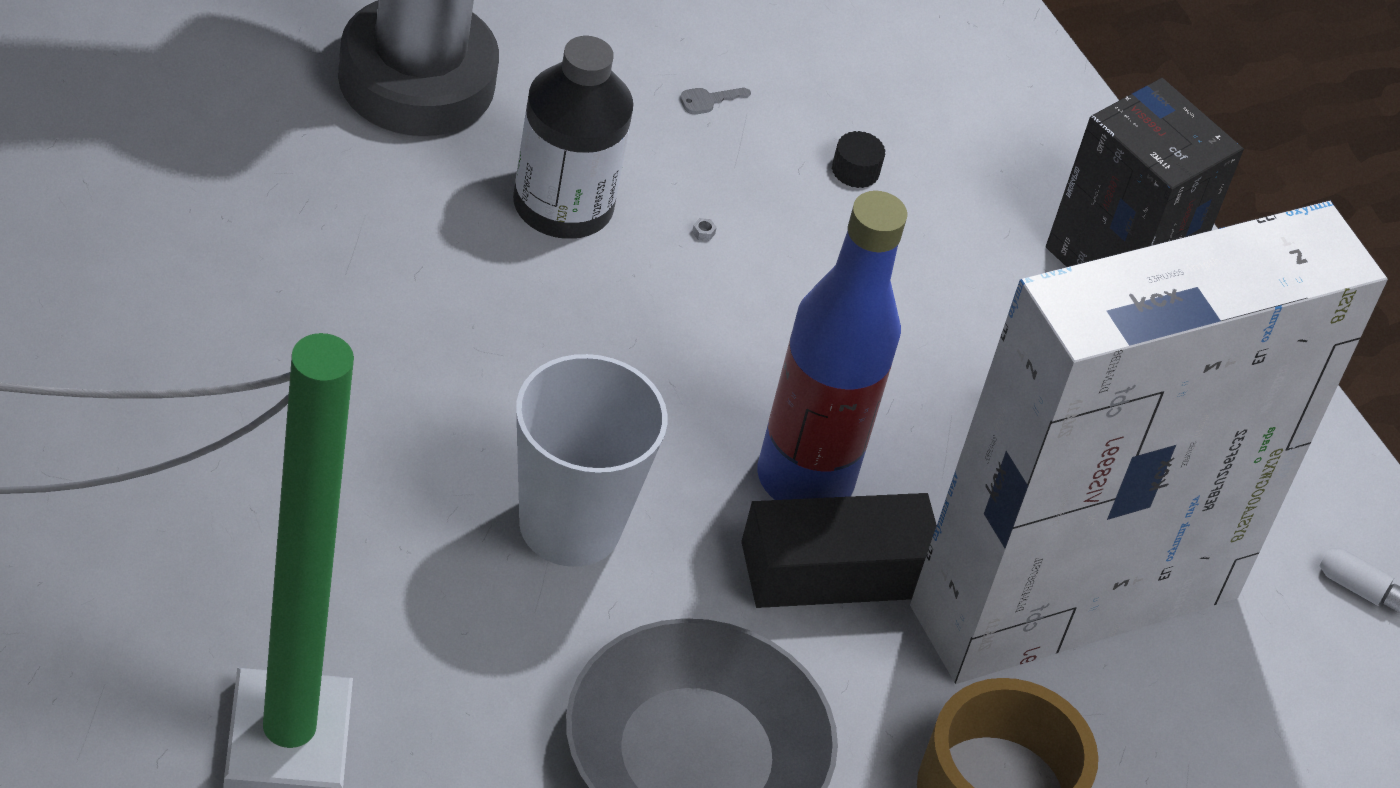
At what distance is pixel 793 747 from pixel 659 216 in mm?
409

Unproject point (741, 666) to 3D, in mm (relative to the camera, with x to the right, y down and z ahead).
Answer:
(23, 153, 1790)

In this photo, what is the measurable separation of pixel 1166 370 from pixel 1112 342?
0.049 m

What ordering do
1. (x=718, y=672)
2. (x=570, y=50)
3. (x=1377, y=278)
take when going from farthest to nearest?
(x=570, y=50) → (x=718, y=672) → (x=1377, y=278)

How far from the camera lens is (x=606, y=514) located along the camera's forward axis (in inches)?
70.47

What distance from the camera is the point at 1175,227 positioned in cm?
197.6

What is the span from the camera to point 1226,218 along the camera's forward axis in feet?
10.661

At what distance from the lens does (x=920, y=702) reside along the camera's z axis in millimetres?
1809

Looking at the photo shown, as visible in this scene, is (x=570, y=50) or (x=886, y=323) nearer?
(x=886, y=323)

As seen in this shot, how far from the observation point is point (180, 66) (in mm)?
2043

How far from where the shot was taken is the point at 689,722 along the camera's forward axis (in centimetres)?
177.2

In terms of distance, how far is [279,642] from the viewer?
1.640 meters

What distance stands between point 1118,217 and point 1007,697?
36.2 centimetres

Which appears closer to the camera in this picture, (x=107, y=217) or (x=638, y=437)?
(x=638, y=437)

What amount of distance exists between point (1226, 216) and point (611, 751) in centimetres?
165.7

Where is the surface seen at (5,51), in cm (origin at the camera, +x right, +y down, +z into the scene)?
(-44.2, -21.8, 202.8)

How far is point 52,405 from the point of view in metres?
1.853

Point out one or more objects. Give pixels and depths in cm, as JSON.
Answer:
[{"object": "box", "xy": [1140, 436], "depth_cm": 169.0}]
